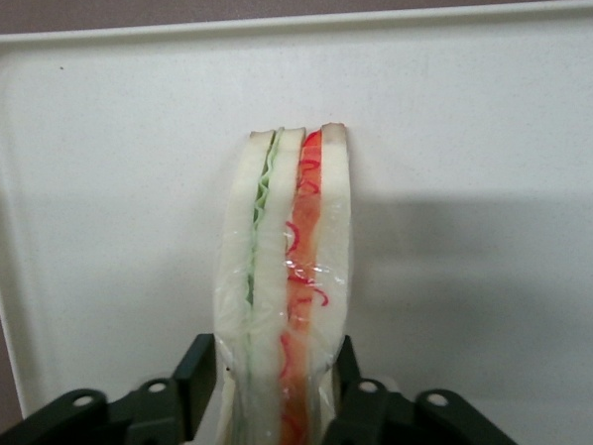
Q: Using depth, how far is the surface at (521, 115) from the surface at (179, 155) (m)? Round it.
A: 0.17 meters.
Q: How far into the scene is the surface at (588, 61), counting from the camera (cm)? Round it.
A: 17 centimeters.
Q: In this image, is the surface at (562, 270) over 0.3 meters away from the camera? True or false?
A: False.
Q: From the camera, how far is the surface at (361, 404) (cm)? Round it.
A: 10 centimeters.
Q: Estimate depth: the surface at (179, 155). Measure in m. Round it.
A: 0.20 meters.
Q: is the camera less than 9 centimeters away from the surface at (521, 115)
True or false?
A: False.
